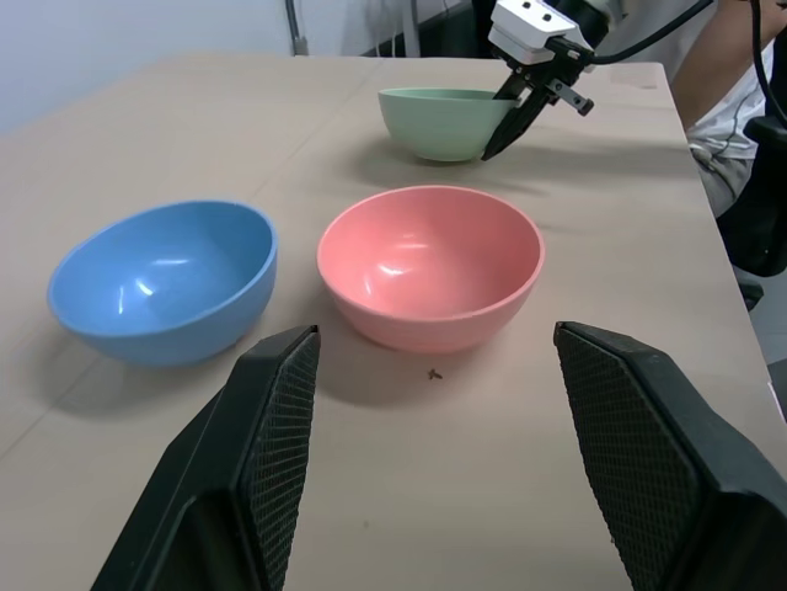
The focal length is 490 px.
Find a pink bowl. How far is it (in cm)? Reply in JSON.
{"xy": [431, 267], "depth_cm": 33.2}
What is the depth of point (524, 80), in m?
0.396
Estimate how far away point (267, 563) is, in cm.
6.5
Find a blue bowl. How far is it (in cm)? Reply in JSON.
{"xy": [170, 283], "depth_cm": 33.1}
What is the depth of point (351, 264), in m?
0.316
